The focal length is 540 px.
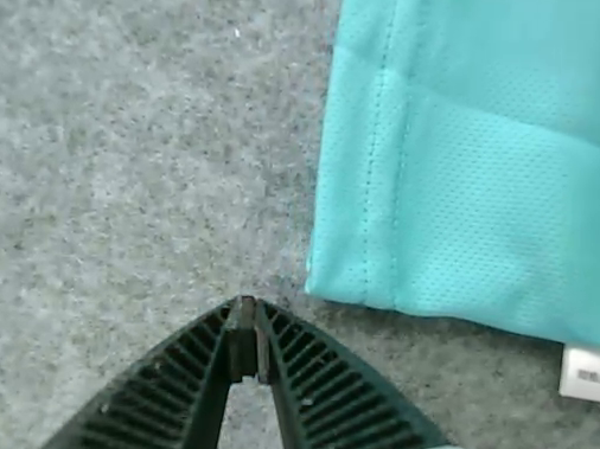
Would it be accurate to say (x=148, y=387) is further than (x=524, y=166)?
No

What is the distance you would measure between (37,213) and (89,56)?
4.2cm

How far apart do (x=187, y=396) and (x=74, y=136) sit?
77mm

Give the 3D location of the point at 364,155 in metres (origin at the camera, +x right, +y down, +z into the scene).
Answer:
(0.014, -0.015, 0.120)

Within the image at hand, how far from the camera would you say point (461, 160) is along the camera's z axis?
120mm

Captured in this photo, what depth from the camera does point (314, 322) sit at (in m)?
0.134

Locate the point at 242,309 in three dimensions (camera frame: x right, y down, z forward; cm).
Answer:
(-1.3, 1.9, 12.0)

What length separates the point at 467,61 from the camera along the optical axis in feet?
0.394

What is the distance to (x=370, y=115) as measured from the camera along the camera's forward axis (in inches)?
4.69

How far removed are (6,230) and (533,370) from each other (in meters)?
0.135

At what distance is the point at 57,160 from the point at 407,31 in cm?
9.0

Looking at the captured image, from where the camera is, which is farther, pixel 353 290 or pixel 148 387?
pixel 353 290

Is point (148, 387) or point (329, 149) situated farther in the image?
point (329, 149)

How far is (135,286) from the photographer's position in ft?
0.445

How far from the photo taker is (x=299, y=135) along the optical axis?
0.132 metres

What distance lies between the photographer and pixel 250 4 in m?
0.131

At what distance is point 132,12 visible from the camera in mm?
132

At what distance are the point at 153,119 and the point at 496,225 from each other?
84 millimetres

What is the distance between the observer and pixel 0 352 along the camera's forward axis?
13.8cm

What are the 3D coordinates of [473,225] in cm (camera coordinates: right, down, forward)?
(3.8, 0.0, 11.9)

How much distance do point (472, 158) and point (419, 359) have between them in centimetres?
5.0
